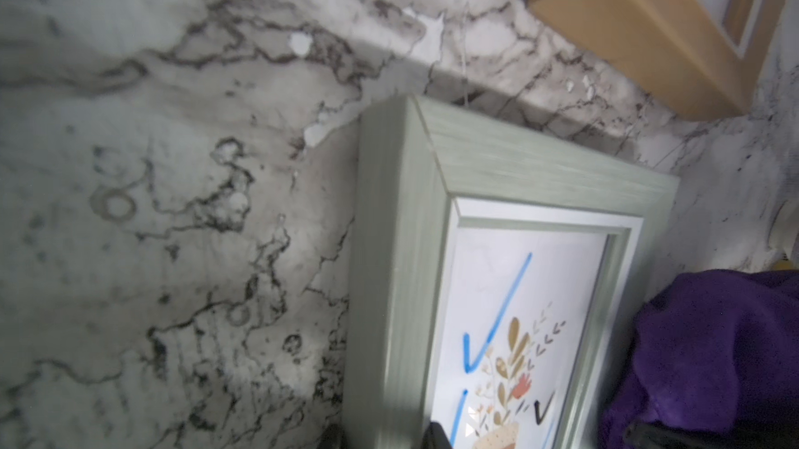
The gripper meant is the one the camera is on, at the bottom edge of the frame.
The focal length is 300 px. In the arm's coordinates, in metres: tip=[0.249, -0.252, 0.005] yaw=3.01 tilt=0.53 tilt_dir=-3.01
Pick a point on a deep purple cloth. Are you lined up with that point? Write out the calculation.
Deep purple cloth: at (713, 372)
Where the gripper would land: (367, 428)
Error right in the picture ≈ 0.138 m
Error up in the picture ≈ -0.003 m
Picture right, in the arm's axes = (cos(yaw), sin(yaw)) = (cos(3.01), sin(3.01)) = (-0.991, 0.131)
Picture up, in the arm's axes = (-sin(yaw), cos(yaw)) = (-0.131, -0.991)
Move = error right × picture right + error up × picture up = 0.138 × (-0.991, 0.131) + (-0.003) × (-0.131, -0.991) = (-0.136, 0.021) m
Goal = tip + move = (0.249, -0.252) + (-0.136, 0.021) = (0.113, -0.231) m
Length of the move = √((-0.136)² + 0.021²) = 0.138 m
Lined up (within 0.02 m)? 0.138 ≥ 0.02, so no
